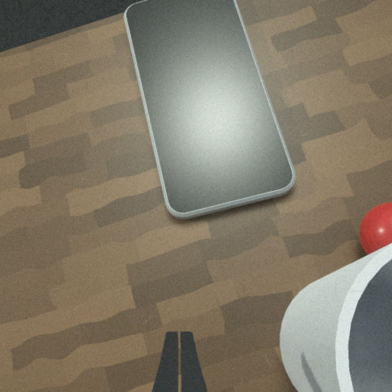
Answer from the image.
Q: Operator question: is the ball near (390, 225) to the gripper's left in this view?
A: no
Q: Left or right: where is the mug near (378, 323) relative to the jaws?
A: right
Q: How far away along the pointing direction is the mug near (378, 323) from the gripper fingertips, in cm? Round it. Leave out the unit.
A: 6
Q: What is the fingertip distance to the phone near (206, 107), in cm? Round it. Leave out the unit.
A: 15
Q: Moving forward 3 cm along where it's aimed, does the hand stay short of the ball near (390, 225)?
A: yes
